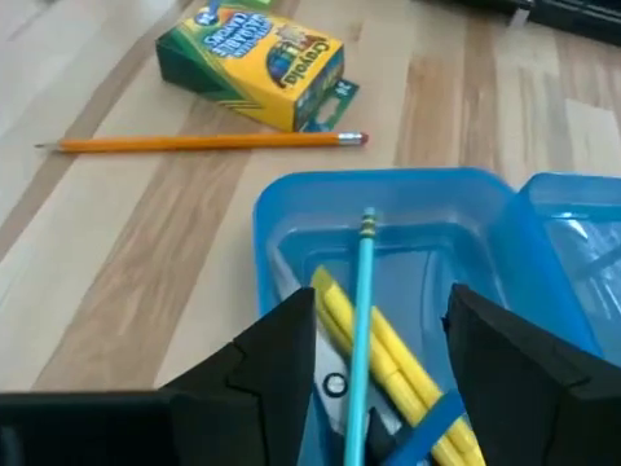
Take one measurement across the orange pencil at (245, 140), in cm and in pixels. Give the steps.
Actual size: about 19.6 cm
Edge pixels: (38, 147), (367, 137)
Size in pixels = sqrt((367 - 38)^2 + (147 - 137)^2) = 329 px
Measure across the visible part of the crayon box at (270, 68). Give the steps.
Actual size: about 10.7 cm
Edge pixels: (171, 29), (326, 91)
Size in pixels = sqrt((326 - 171)^2 + (91 - 29)^2) = 167 px
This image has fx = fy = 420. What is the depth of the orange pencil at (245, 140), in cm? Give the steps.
Distance from the camera = focal length * actual size / size in pixels = 420 * 19.6 / 329 = 25.0 cm
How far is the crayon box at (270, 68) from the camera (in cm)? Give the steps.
Distance from the camera = focal length * actual size / size in pixels = 420 * 10.7 / 167 = 26.9 cm
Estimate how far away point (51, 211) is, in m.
0.216
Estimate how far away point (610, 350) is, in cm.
23.1
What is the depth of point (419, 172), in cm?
22.3
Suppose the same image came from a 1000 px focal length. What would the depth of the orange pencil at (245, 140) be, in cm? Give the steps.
Distance from the camera = focal length * actual size / size in pixels = 1000 * 19.6 / 329 = 59.6 cm
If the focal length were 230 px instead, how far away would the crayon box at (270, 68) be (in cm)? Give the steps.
Distance from the camera = focal length * actual size / size in pixels = 230 * 10.7 / 167 = 14.7 cm
